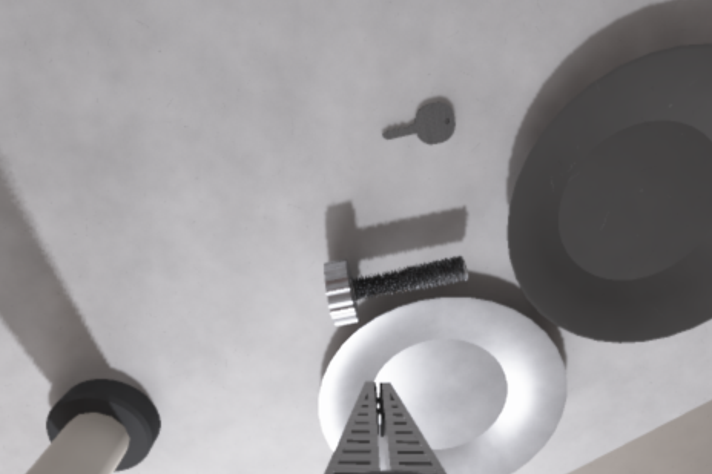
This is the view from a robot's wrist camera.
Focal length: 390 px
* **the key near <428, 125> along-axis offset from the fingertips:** 147 mm
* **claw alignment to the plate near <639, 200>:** Right 204 mm and up 47 mm
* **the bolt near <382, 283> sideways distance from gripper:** Right 10 mm
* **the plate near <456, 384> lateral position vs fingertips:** Right 80 mm
